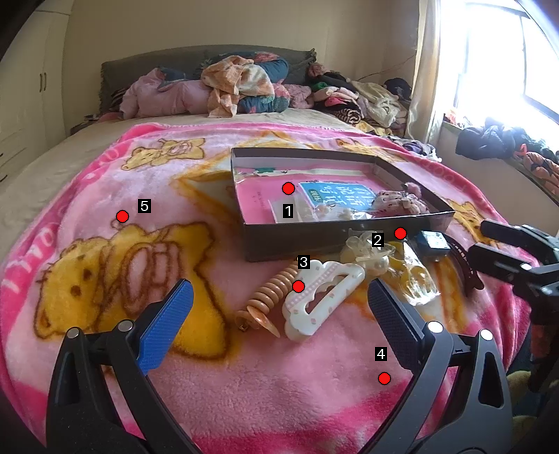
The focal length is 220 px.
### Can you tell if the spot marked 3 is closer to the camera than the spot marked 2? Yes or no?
yes

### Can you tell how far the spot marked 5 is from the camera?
22.6 centimetres

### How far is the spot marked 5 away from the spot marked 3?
23.7 centimetres

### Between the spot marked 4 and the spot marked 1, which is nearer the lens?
the spot marked 4

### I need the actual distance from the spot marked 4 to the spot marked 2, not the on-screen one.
15.8 centimetres

